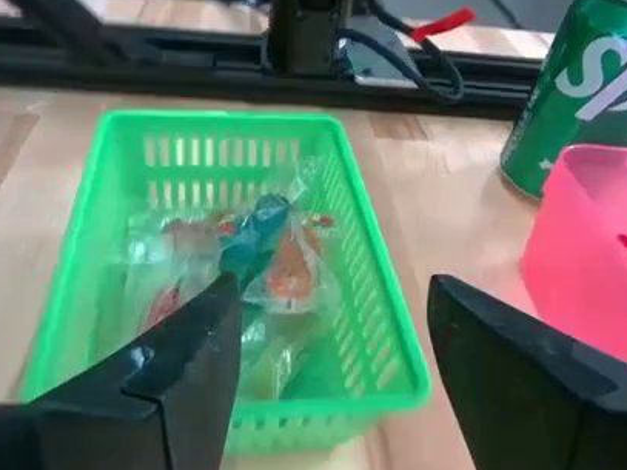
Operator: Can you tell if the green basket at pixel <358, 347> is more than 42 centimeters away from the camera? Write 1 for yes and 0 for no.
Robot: 0
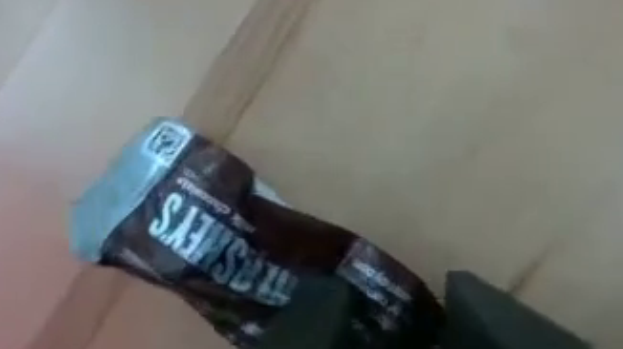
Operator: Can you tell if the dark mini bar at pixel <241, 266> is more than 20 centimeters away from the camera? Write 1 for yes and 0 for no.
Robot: 0
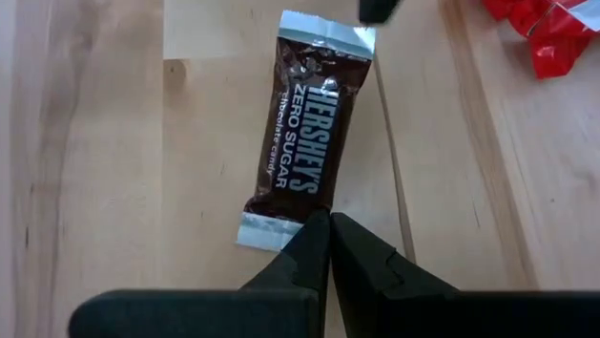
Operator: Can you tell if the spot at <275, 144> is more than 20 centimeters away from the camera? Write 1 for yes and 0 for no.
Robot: 0
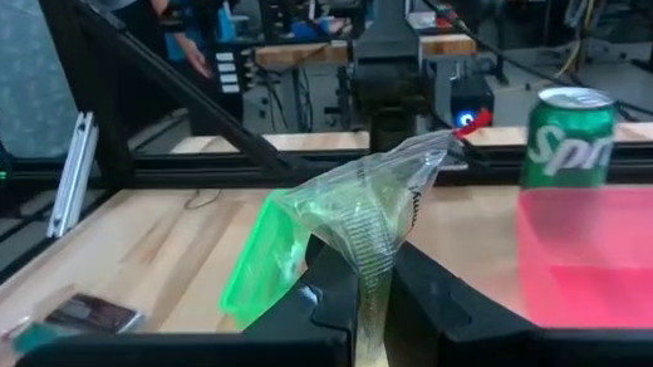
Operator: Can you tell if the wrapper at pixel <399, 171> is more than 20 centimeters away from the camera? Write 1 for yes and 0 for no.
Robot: 0
